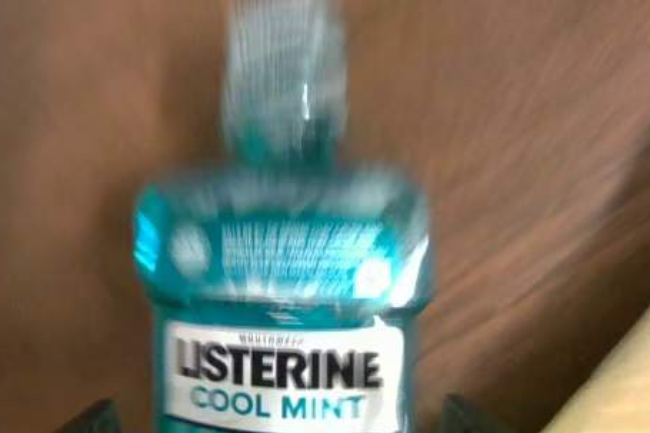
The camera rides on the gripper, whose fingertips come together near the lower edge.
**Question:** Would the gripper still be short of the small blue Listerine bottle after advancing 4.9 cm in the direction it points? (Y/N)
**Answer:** N

